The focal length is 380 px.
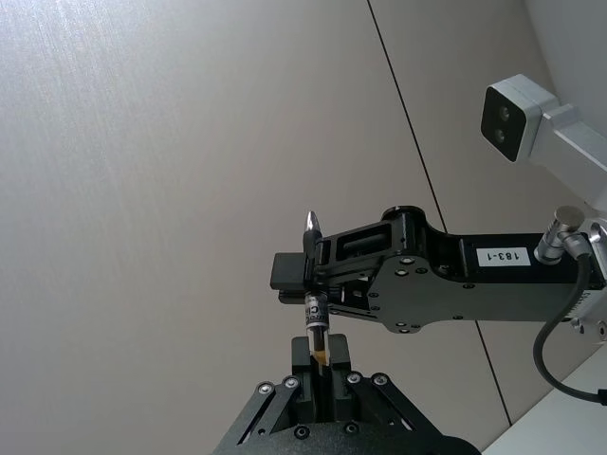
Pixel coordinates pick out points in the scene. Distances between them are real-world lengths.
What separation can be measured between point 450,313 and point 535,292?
0.136ft

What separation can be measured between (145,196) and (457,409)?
0.470m

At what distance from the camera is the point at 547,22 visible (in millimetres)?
711

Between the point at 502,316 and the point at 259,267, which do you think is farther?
the point at 259,267

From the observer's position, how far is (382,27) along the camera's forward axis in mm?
559

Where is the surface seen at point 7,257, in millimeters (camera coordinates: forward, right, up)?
(317, -255, -30)

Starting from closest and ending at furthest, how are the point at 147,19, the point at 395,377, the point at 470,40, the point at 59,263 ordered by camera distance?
the point at 59,263 → the point at 147,19 → the point at 395,377 → the point at 470,40

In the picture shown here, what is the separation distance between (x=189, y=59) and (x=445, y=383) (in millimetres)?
511

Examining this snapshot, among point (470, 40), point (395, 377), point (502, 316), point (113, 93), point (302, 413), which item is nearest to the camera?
point (302, 413)

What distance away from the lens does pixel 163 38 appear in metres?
0.407

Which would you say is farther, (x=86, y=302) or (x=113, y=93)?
(x=113, y=93)

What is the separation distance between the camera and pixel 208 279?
384 mm

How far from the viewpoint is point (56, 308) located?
325mm

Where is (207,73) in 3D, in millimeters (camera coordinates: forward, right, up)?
(422, -111, 169)

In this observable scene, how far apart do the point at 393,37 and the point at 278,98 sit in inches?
9.31

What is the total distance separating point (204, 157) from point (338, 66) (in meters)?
0.234

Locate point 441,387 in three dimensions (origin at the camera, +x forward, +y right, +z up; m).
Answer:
(0.487, 0.179, -0.217)

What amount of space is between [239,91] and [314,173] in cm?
13.1

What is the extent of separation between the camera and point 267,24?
18.48 inches

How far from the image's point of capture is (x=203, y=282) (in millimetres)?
382

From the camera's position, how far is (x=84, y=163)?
1.160 feet

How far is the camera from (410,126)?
1.797ft

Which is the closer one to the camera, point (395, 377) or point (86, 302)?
point (86, 302)
